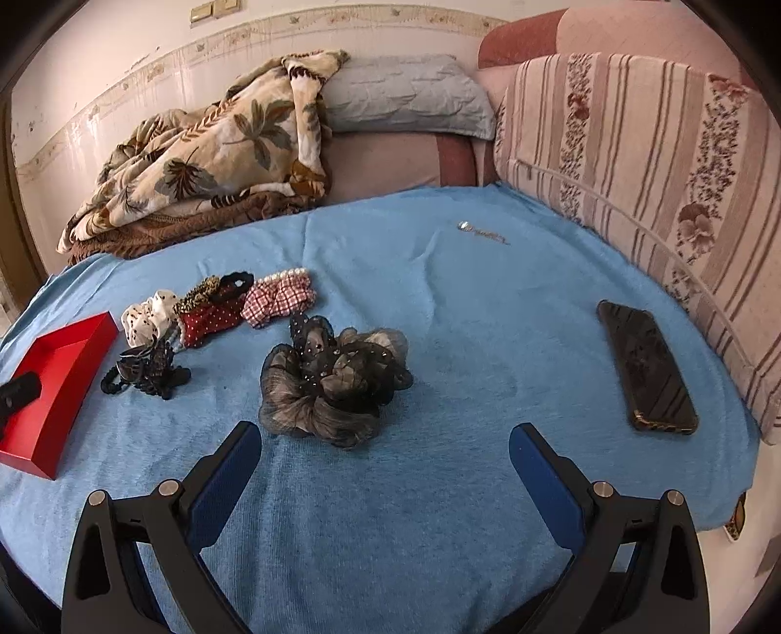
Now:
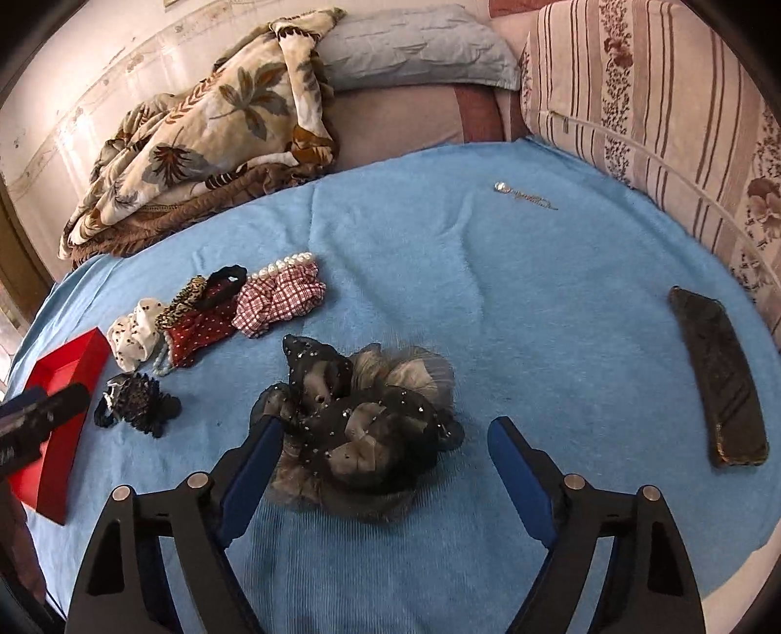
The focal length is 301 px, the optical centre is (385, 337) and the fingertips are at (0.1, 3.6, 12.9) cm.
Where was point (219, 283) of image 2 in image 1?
[228, 284]
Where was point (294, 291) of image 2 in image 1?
[292, 294]
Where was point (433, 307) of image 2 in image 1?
[398, 310]
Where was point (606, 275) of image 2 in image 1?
[541, 292]
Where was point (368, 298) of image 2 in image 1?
[350, 303]
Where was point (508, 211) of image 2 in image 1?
[467, 245]
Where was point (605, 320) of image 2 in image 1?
[536, 323]
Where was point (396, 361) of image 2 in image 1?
[368, 334]
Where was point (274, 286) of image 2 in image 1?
[276, 289]
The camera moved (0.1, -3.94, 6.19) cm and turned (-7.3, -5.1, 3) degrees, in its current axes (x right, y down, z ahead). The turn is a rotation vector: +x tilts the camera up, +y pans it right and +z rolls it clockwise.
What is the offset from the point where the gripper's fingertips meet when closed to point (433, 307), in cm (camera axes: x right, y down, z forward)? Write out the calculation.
Match in image 1: (398, 310)
Lens distortion: small
Without the rotation = (398, 310) rotated by (7.3, 5.1, -3) degrees = (423, 269)
Disparity in y = 269 - 307 = -38 px
Pixels from centre = 269 - 337 = -68 px
Depth = (focal length * move down - pixels from centre * move ahead) / disparity = (301 * (-3.94) - (-68) * 6.19) / (-38) = (-1185.94 - (-420.92)) / (-38) = -765.02 / (-38) = 20.1 cm
Right of the camera = (x - centre x) * depth / focal length = (433 - 385) * 20.1 / 301 = 3.2 cm
Down from the camera = (y - centre y) * depth / focal length = (307 - 337) * 20.1 / 301 = -2.0 cm
Offset = (right, down, depth) - fingertips = (3.2, -2.0, 20.1) - (0.1, 3.6, 12.9) = (3.1, -5.6, 7.2) cm
Would closing now pinch that exact spot? no
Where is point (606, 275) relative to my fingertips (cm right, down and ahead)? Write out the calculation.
Match in image 1: (541, 292)
Lens distortion: too large to triangulate
Depth ≈ 19.7 cm
Right of the camera ≈ 18.4 cm
Down from the camera ≈ -5.2 cm
Offset = (right, down, depth) - fingertips = (18.4, -5.2, 19.7) - (0.1, 3.6, 12.9) = (18.3, -8.8, 6.8) cm
Would closing now pinch that exact spot? no
